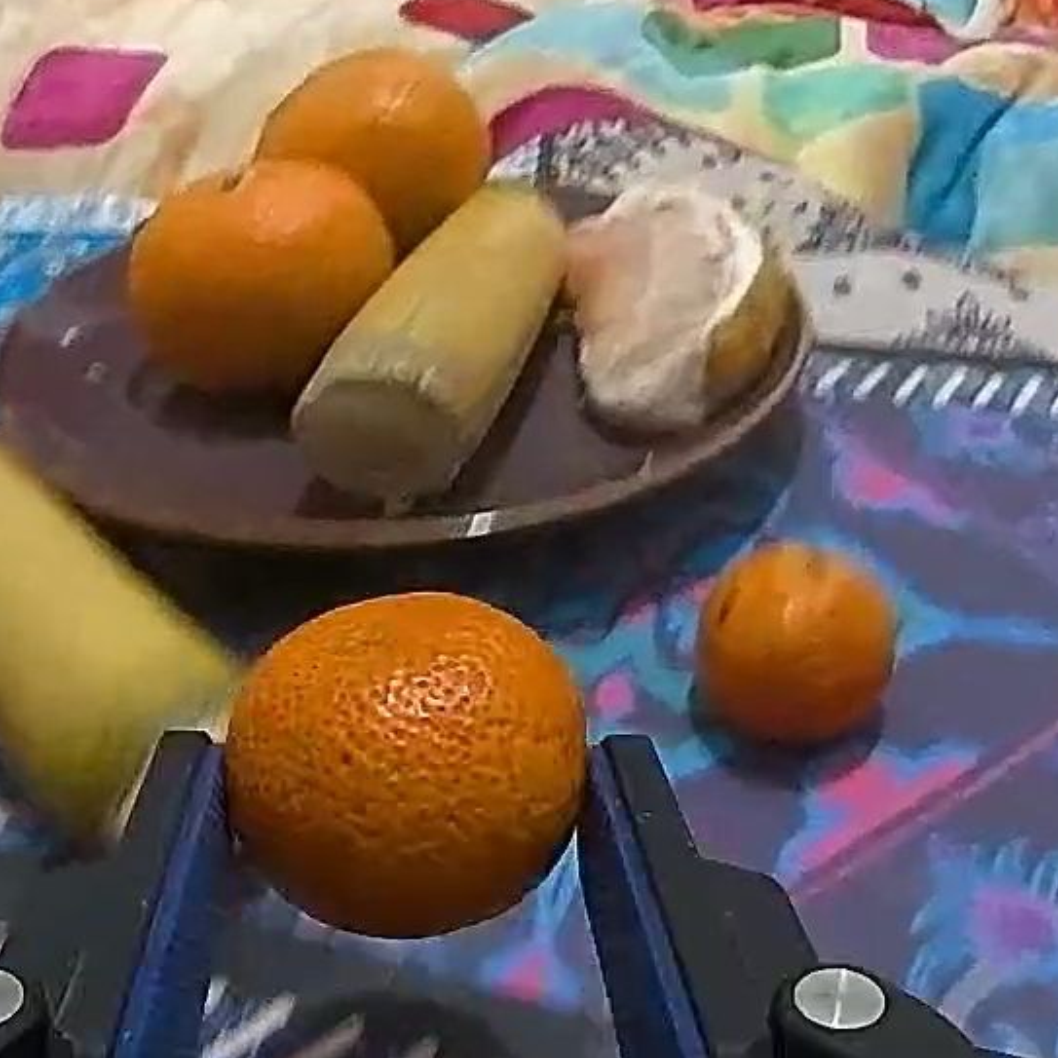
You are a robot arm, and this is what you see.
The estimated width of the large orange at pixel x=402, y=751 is 0.034 meters.
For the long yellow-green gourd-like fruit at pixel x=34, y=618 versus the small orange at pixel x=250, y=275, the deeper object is the small orange.
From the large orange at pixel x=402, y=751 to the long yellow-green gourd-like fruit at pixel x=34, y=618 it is 0.093 meters.
